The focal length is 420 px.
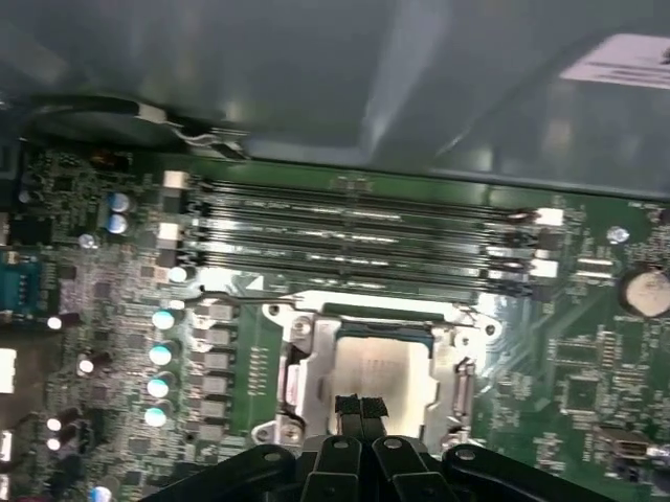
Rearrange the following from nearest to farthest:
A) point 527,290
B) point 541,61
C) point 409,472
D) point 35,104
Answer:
point 541,61
point 409,472
point 35,104
point 527,290

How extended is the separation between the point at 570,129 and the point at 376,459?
0.100m

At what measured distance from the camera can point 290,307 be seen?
18.1 centimetres

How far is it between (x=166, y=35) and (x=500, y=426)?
0.193 m

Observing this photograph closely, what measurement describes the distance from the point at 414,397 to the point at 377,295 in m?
0.046

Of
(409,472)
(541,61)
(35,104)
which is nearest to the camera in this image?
(541,61)

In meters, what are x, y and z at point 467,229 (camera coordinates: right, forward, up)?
(0.058, 0.180, 0.012)

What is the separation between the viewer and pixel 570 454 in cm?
18.7

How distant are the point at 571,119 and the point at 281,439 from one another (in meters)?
0.160

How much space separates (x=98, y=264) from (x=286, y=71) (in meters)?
0.134

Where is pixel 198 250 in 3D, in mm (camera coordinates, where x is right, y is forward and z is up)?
(-58, 175, 2)

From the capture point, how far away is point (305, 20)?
7.3 centimetres

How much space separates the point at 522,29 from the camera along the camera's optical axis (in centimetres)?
6.4

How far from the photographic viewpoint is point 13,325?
0.173 meters

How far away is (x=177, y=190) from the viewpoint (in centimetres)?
16.3

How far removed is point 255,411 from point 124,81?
139mm

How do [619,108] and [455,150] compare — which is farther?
[455,150]

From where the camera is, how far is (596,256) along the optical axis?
184mm

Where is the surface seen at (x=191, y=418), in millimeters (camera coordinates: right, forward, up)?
(-64, 183, -72)

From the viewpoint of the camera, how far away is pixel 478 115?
0.105 meters

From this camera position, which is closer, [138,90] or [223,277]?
[138,90]

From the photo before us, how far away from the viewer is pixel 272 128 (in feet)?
0.476

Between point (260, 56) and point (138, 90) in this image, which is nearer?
point (260, 56)
